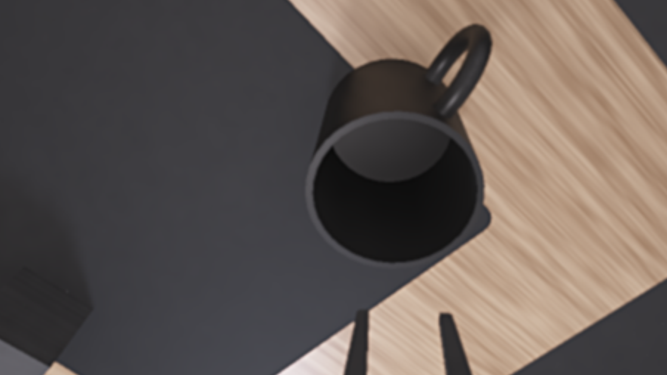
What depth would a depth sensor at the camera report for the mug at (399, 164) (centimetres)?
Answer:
29.8 cm.
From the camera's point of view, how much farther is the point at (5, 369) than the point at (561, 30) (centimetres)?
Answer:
7.5 cm.
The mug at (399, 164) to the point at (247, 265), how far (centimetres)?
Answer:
12.9 cm.
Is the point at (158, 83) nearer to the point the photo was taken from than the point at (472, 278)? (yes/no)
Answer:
Yes.
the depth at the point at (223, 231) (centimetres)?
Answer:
33.6 cm.
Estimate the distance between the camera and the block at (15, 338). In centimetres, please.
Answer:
32.7 cm.
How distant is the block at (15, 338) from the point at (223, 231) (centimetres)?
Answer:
14.3 cm.
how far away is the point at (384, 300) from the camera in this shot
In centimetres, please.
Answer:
35.4 cm.
